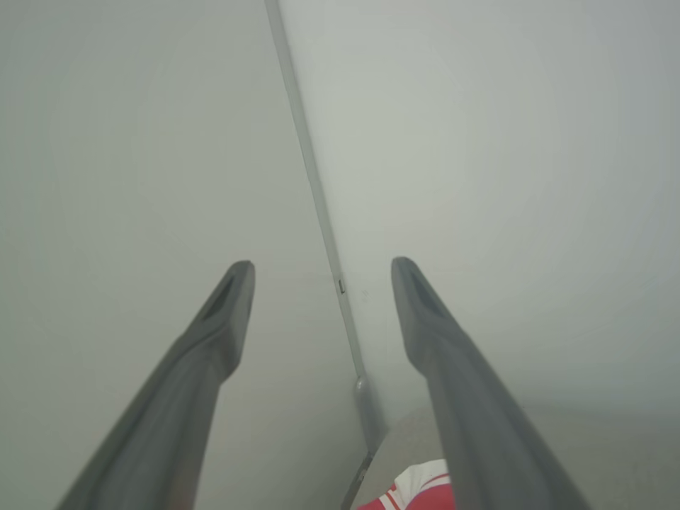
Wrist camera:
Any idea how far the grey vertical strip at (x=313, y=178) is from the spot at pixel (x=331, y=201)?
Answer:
I'd say 58 mm.
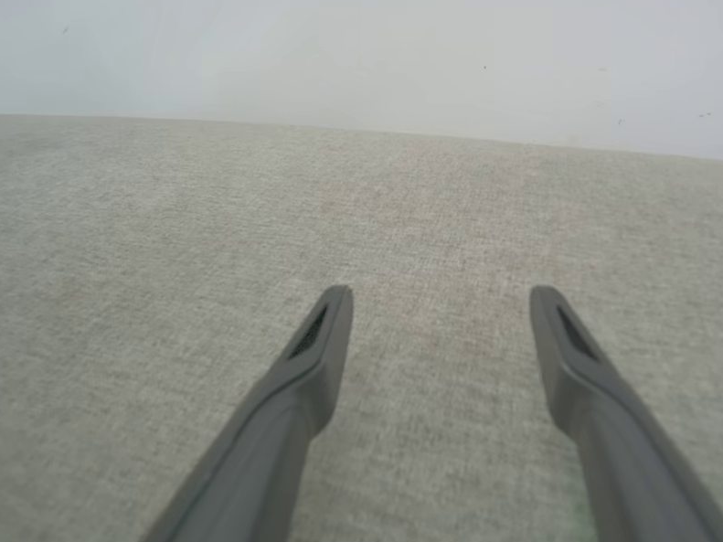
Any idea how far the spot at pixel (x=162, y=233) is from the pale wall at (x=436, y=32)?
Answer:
I'd say 335 mm.
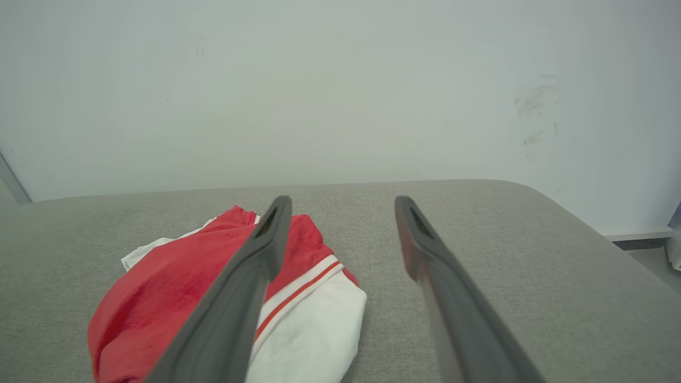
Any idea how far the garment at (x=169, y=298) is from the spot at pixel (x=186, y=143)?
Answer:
I'd say 559 mm.
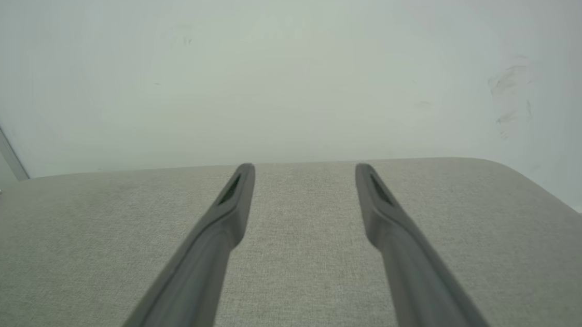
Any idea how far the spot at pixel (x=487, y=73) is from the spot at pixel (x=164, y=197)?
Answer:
I'd say 723 mm.
